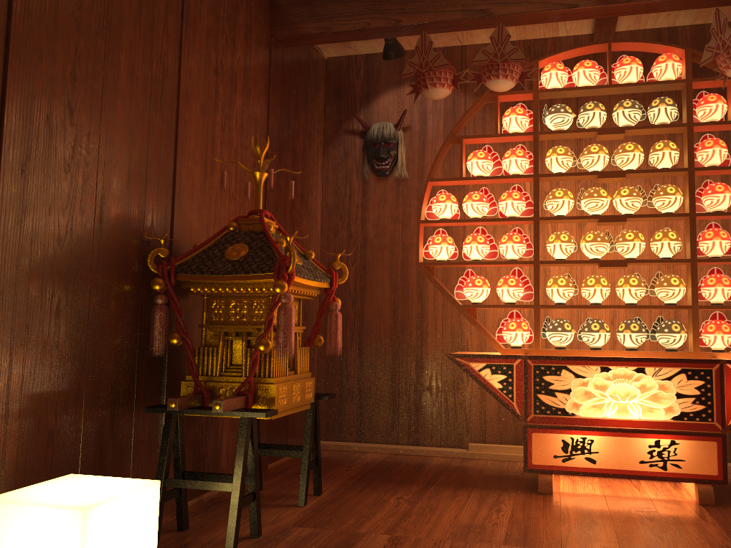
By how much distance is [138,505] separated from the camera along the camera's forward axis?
5.43ft

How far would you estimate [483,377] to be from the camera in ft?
9.88

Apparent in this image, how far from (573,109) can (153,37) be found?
94.9 inches

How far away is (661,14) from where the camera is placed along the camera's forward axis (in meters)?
3.49

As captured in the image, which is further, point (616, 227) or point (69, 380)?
point (616, 227)

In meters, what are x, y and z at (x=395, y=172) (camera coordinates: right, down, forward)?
(0.19, -0.64, 4.00)

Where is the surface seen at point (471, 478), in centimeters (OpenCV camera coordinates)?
(53, 102, 314)

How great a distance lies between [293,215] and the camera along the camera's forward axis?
371 cm

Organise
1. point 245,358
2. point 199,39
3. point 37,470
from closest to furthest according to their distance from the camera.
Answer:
1. point 37,470
2. point 245,358
3. point 199,39

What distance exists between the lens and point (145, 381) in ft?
7.90

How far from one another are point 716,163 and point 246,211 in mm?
2286

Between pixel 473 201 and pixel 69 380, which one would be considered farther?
pixel 473 201

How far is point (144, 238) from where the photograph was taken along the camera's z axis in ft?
7.91

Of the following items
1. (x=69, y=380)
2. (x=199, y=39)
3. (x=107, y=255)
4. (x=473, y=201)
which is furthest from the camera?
(x=473, y=201)

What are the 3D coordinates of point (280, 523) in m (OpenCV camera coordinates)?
(-0.32, 0.94, 2.41)

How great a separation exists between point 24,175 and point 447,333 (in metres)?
2.53

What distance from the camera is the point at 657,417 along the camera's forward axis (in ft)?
9.09

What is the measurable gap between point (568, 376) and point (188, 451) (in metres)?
1.71

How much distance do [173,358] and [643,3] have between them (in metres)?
2.64

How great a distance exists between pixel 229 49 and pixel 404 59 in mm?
1424

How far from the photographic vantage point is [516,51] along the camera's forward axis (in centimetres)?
294

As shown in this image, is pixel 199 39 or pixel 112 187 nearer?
pixel 112 187

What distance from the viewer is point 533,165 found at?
124 inches
